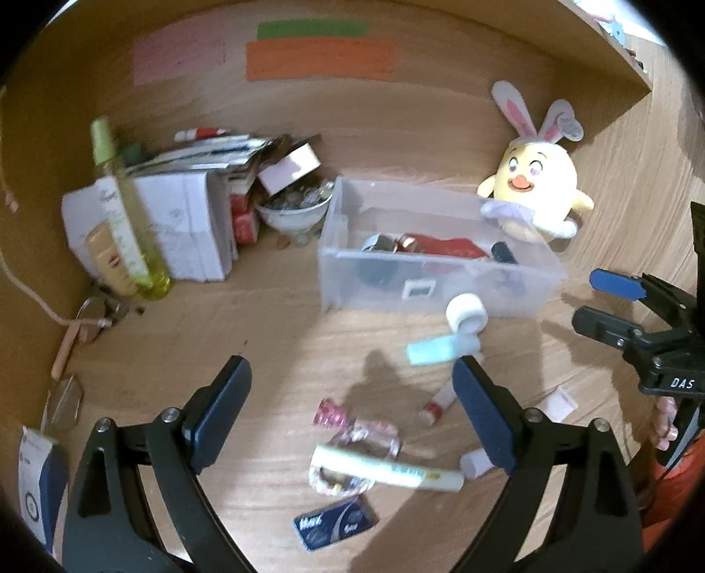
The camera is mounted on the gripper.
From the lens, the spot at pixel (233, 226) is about 304 millimeters away.
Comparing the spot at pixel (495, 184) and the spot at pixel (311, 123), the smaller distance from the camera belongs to the spot at pixel (311, 123).
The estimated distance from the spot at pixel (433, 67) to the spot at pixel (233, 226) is 365 millimeters.
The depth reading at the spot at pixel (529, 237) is 293 millimeters.
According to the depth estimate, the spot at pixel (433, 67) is 291 millimeters from the camera.
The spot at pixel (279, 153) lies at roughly 284 millimeters from the camera.
